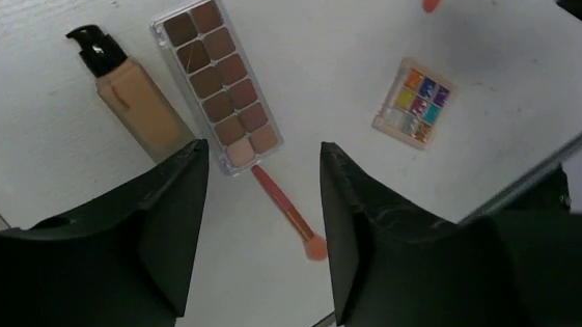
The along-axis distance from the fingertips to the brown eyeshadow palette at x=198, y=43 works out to 5 inches.
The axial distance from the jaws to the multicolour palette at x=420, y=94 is 7 inches.
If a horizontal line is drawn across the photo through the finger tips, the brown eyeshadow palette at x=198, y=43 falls above it.
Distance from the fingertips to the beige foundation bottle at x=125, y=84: 5 inches.
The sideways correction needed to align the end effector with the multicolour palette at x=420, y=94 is 5 inches to the right.
